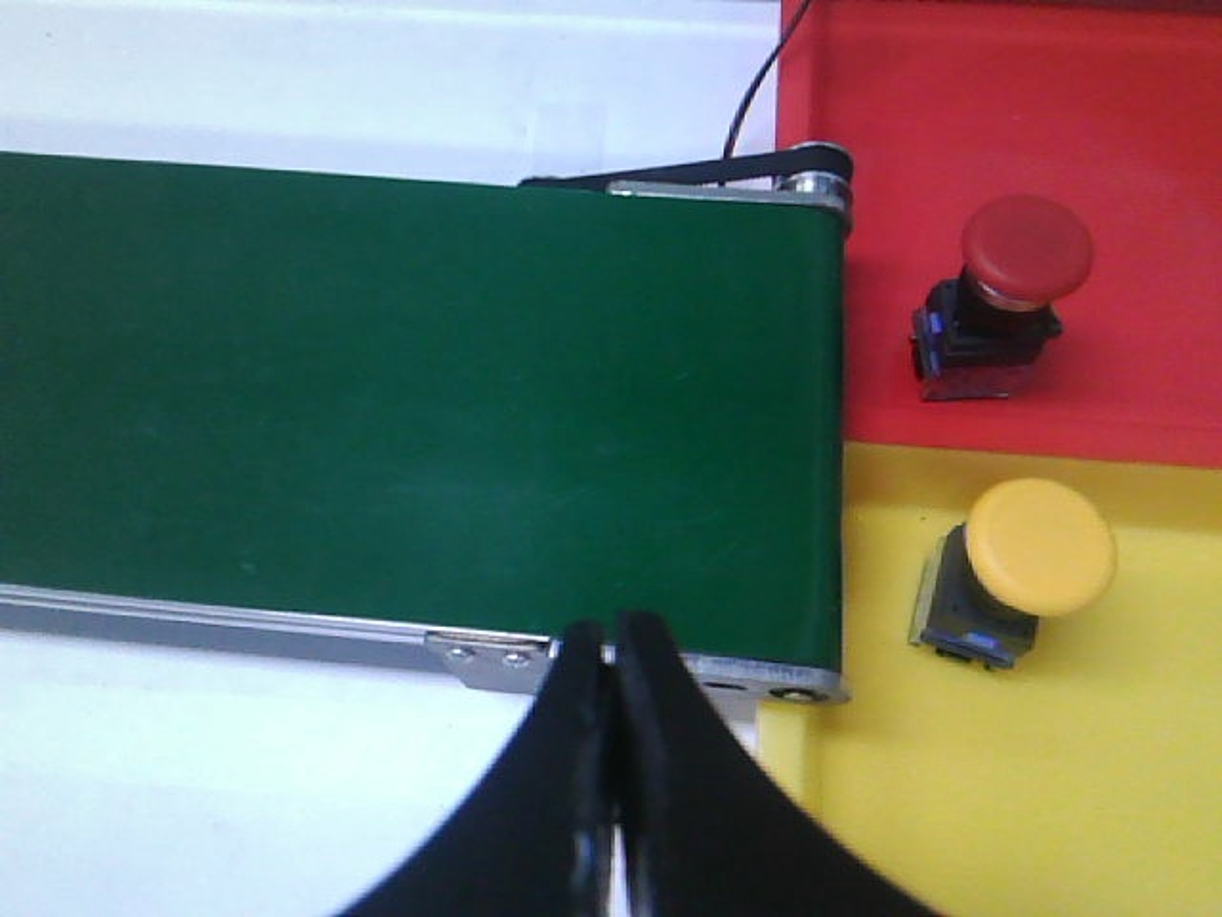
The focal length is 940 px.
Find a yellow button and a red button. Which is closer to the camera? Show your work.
Yellow button: at (1041, 549), depth ≈ 24.6 cm
Red button: at (1028, 249), depth ≈ 28.3 cm
Compare the depths: 24.6 < 28.3
Closer: yellow button
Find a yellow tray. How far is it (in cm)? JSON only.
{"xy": [1054, 784], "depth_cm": 29.4}
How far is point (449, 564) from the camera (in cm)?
26.1
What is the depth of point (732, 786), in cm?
7.6
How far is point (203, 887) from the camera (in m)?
0.294
